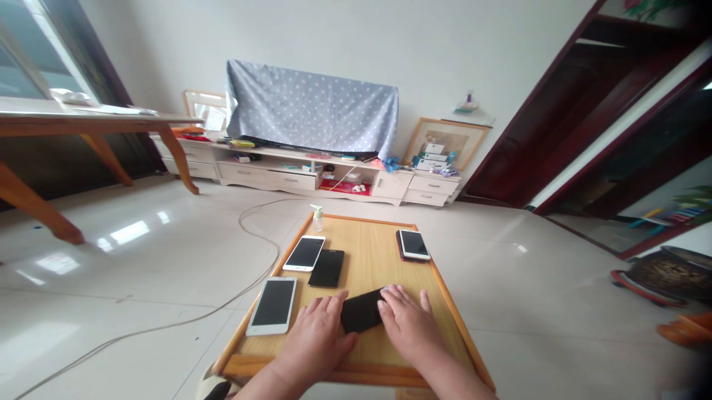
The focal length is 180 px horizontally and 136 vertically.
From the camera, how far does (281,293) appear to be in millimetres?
379

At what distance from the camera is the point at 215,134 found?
1.77m

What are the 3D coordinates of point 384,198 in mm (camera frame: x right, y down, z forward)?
(280, -97, 1837)

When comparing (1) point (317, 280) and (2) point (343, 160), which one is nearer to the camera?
(1) point (317, 280)

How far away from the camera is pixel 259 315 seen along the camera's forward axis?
33.1cm

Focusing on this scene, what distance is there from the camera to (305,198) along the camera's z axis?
1.76m

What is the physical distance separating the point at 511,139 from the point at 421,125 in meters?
1.08

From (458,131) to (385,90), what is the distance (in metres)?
0.91

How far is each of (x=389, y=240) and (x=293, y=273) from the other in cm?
32.9

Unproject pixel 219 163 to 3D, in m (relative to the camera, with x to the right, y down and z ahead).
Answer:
(-1.388, -0.561, 1.781)

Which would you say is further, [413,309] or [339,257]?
[339,257]

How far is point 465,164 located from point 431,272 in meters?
1.98

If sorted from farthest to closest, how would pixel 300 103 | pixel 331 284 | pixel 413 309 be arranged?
pixel 300 103 → pixel 331 284 → pixel 413 309

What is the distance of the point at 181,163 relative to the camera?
1.45 meters

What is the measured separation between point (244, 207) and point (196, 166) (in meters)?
0.82

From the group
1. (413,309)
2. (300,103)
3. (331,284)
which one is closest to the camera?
(413,309)

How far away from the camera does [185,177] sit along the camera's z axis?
1569 mm

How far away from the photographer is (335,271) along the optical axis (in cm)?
44.9

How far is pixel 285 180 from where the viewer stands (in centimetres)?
174.6

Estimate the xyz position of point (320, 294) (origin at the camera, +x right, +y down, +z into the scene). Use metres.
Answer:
(-0.081, 0.261, 0.391)

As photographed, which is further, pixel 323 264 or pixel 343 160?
pixel 343 160

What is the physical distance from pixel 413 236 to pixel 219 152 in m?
2.05

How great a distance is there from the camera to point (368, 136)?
157.9cm
